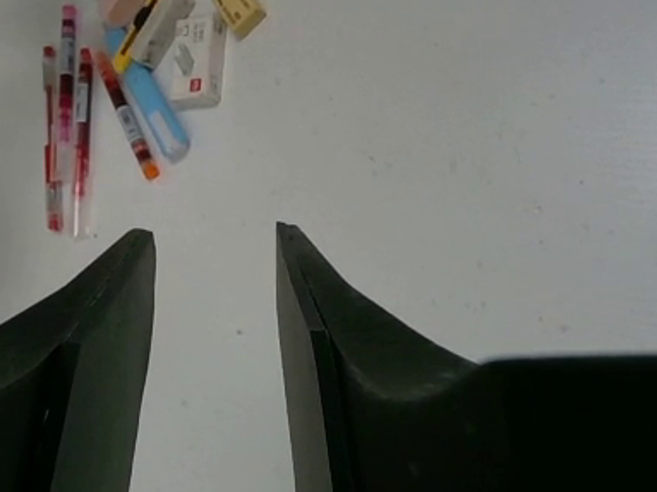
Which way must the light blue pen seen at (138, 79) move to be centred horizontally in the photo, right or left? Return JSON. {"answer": "right"}
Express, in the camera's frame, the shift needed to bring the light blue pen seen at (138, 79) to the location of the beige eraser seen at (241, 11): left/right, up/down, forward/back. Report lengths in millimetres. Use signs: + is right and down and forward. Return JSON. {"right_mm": 70, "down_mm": -37, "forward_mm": -45}
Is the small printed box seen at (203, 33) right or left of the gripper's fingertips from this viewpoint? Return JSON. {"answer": "left"}
